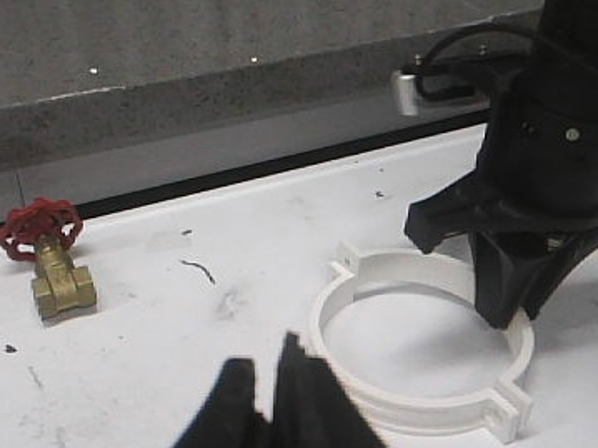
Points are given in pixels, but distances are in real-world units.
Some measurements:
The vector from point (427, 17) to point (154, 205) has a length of twenty-six centimetres.
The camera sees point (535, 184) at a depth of forty centimetres.
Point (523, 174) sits forty centimetres from the camera.
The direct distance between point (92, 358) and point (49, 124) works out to sixteen centimetres.
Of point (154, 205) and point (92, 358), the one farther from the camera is point (154, 205).
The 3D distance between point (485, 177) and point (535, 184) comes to three centimetres.
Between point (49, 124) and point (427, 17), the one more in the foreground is point (49, 124).
